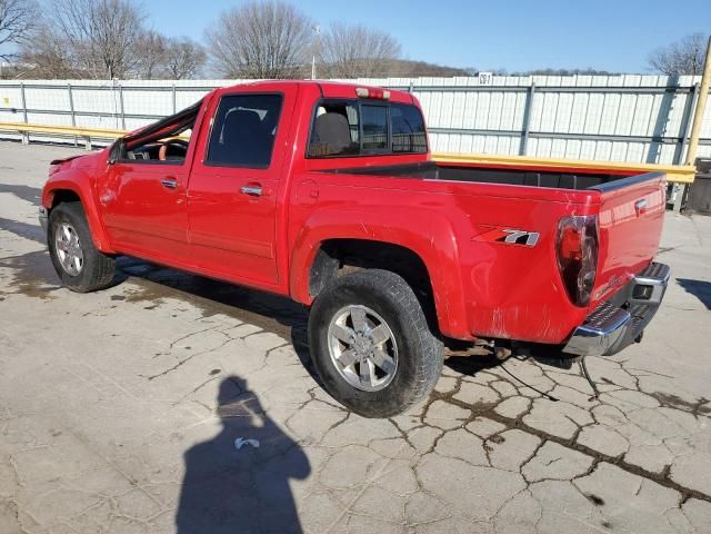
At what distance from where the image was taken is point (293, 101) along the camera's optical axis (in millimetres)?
3609

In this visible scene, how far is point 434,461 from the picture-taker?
9.53ft

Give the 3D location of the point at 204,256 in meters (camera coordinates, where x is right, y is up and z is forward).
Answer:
(-1.13, 0.08, 4.15)

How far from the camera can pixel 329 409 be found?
3.38 meters

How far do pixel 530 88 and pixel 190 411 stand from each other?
12708 mm

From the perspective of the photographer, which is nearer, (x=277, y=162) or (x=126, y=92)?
(x=277, y=162)

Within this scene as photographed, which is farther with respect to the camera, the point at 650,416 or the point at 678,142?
the point at 678,142

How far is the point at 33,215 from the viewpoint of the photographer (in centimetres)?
925

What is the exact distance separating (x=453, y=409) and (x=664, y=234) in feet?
24.6

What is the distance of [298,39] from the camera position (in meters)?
46.5

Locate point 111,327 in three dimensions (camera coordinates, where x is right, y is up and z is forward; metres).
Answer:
(-2.02, -0.50, 4.57)

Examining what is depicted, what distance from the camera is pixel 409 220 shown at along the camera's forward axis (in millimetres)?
2896

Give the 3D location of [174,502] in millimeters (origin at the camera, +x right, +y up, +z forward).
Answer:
(-833, -1084, 2547)

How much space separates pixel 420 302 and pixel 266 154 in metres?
1.43

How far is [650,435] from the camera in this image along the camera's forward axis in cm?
318

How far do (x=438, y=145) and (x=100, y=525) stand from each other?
14.6 meters

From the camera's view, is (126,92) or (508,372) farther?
(126,92)

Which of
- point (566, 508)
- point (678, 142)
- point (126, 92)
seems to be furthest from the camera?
point (126, 92)

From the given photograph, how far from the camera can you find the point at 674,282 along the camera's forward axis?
20.9ft

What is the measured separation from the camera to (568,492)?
268cm

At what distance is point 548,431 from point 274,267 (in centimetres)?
197

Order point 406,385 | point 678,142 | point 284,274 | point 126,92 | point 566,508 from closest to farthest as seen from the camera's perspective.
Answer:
1. point 566,508
2. point 406,385
3. point 284,274
4. point 678,142
5. point 126,92

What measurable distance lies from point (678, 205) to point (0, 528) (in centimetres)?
1248
